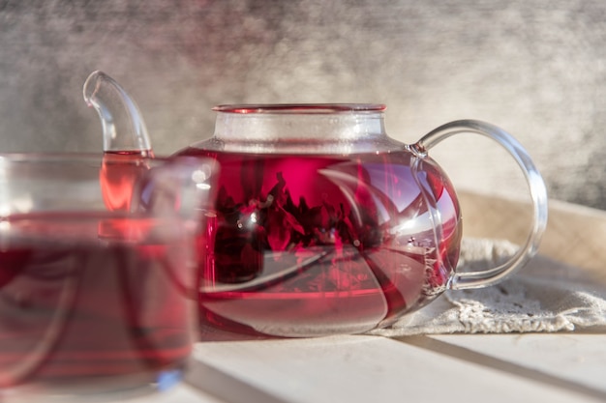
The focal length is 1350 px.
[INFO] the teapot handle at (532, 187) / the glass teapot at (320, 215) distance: 97 mm.
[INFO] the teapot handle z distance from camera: 581 mm.
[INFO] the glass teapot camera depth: 551 mm.
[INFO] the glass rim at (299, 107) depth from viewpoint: 567 mm.
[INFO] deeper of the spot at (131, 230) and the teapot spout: The teapot spout.
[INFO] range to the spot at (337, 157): 564 mm.
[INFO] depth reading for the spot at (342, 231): 552 mm.
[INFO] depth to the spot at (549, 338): 596 mm.
